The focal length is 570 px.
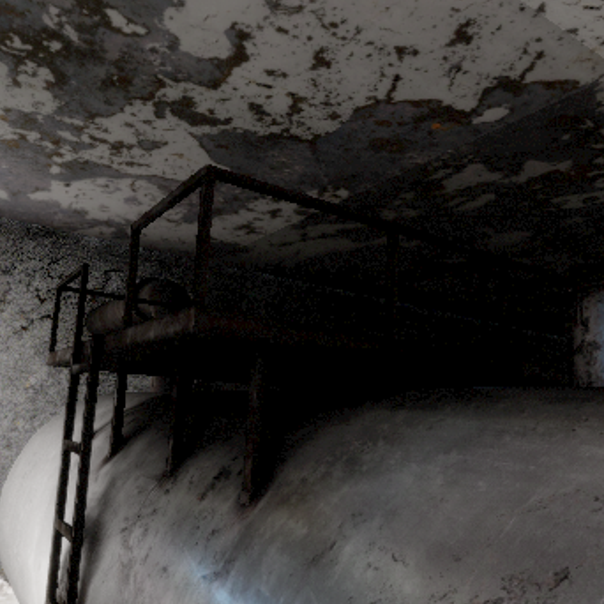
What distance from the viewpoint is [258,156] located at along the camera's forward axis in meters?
7.67

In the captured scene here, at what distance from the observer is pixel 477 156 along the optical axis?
7445 millimetres

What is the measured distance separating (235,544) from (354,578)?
83 centimetres

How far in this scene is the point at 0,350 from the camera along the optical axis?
1019 cm

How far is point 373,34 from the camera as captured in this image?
5.27m

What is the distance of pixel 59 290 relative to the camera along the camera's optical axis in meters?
5.88

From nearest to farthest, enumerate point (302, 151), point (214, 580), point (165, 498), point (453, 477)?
point (453, 477) < point (214, 580) < point (165, 498) < point (302, 151)

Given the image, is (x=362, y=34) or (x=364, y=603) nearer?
(x=364, y=603)

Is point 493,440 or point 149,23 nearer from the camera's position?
point 493,440

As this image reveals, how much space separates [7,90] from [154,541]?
5.46 meters

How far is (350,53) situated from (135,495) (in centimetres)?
436

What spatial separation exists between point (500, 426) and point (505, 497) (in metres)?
0.49

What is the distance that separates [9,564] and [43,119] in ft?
17.5

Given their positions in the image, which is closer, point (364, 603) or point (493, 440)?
point (364, 603)

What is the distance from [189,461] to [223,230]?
7.48 metres

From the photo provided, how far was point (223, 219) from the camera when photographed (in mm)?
10155

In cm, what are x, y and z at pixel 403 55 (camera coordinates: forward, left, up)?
(554, -93, 228)

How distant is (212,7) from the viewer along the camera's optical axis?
197 inches

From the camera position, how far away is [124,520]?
371cm

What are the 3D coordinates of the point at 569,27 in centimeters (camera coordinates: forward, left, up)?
(512, -224, 230)

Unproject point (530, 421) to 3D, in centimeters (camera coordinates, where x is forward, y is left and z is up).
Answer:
(229, -91, -49)

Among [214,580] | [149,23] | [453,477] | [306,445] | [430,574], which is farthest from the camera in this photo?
[149,23]

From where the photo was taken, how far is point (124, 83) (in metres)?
6.14
